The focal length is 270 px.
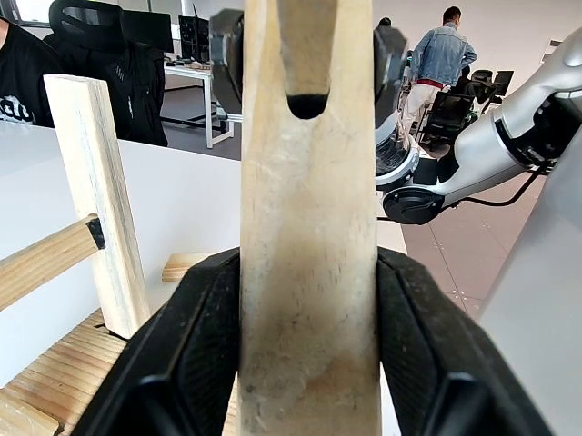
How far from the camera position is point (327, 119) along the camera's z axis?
7.3 centimetres

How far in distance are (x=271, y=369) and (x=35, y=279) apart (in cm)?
18.3

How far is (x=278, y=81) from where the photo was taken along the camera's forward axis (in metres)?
0.073

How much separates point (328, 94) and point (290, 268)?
4.7 centimetres

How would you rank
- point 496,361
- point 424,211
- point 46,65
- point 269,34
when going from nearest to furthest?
point 496,361, point 269,34, point 424,211, point 46,65

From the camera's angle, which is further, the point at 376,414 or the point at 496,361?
the point at 376,414

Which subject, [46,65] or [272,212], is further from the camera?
[46,65]

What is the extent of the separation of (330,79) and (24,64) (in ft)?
3.721

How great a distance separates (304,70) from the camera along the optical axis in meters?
0.067

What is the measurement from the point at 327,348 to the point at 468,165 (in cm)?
32.7

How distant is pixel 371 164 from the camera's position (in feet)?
0.249

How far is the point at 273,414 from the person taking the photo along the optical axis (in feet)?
0.239

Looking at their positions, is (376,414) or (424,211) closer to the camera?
(376,414)

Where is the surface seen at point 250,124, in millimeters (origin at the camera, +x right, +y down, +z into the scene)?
(-13, -30, 75)

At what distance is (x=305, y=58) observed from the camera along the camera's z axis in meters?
0.065

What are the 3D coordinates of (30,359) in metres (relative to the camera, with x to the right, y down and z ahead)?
(-0.235, 0.109, 0.238)

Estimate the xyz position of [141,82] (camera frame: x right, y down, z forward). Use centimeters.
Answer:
(-53.9, -52.8, 94.9)

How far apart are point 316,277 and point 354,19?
0.071m

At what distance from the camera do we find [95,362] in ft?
0.760

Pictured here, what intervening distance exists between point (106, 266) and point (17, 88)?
0.966 meters

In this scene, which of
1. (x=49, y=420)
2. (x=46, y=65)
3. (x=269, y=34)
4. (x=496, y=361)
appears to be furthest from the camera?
(x=46, y=65)

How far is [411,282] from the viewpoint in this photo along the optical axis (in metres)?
0.067

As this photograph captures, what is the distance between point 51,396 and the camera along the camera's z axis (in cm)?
20.8
